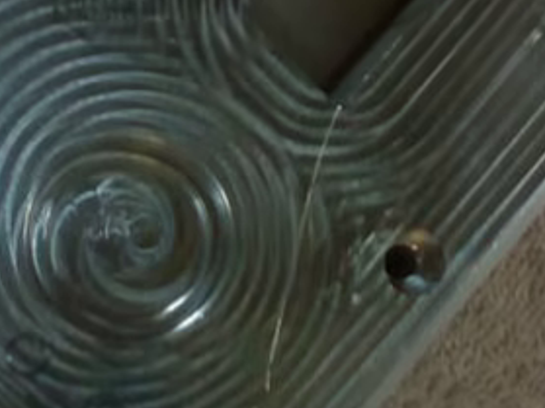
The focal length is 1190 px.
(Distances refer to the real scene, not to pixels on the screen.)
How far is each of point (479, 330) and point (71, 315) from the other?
0.112 m

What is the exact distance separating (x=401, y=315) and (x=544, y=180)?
0.034 metres

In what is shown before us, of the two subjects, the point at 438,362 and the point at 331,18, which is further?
the point at 438,362

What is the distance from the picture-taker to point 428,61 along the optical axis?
19.5 centimetres

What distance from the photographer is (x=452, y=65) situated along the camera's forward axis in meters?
0.196

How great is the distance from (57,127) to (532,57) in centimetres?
7.9

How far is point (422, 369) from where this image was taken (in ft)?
0.839

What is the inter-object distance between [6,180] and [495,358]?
0.421 feet

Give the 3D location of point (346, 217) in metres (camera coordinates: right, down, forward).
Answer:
(0.012, 0.002, 0.191)

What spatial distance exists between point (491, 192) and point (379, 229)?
0.021m

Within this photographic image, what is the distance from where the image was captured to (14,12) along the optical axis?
0.176 metres

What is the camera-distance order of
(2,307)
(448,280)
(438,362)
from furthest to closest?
(438,362), (448,280), (2,307)

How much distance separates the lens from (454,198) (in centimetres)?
19.6

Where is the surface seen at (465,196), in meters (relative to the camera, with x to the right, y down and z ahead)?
(0.032, -0.001, 0.197)

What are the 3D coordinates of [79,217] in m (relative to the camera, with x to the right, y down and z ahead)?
(-0.029, 0.002, 0.178)

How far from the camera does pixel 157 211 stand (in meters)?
0.182

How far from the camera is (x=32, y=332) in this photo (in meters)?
0.176

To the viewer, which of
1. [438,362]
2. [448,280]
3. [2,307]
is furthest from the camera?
[438,362]

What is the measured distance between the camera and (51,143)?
0.177 meters

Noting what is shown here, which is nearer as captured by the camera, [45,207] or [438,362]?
[45,207]

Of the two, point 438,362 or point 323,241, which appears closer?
point 323,241

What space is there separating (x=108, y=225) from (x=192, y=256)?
0.014 meters

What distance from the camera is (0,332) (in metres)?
0.175
